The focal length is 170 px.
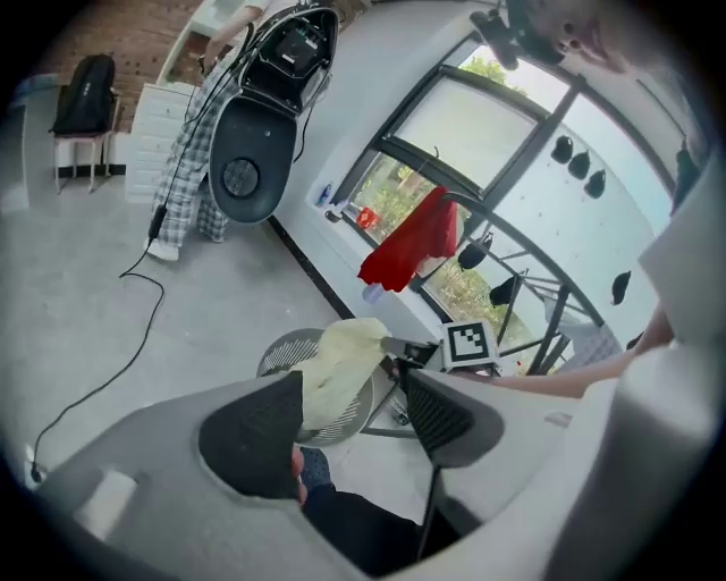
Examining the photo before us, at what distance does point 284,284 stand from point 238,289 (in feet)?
0.937

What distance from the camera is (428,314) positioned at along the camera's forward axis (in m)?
0.995

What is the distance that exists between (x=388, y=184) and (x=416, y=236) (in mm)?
959

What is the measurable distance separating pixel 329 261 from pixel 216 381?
0.879 meters

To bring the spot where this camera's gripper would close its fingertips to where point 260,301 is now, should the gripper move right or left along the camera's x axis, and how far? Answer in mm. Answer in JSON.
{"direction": "left", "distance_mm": 539}

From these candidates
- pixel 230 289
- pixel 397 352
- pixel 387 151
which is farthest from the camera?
pixel 387 151

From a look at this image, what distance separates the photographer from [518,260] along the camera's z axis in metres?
0.807

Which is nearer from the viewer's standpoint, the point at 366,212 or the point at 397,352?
the point at 397,352

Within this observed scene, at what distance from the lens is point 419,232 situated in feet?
1.463

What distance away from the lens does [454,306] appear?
1.067 metres

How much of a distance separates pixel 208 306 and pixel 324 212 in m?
0.938

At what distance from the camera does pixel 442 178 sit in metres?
0.894

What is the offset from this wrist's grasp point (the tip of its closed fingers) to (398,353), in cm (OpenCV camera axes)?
(6.0, 5.8, 17.4)

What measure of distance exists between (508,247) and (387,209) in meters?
0.859

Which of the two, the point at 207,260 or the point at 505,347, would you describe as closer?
the point at 207,260

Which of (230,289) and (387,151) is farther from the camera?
(387,151)

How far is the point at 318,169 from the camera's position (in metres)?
1.045

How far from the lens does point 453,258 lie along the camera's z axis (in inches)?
40.06

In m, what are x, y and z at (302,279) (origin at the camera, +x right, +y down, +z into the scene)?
(-0.400, -0.069, 1.166)

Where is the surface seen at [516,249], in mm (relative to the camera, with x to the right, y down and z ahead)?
(939, -243, 804)

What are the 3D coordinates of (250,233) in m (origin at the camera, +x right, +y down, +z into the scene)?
(-0.840, -0.434, 1.158)

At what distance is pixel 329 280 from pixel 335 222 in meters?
0.416

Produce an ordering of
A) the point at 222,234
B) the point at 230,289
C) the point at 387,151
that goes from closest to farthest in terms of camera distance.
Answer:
the point at 230,289 < the point at 222,234 < the point at 387,151

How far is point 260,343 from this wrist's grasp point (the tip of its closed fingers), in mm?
767

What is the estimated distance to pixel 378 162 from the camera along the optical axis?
117.1cm

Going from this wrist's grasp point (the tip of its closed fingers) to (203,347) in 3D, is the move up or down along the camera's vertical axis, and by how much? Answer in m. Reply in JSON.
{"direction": "down", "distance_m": 0.178}

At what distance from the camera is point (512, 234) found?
259mm
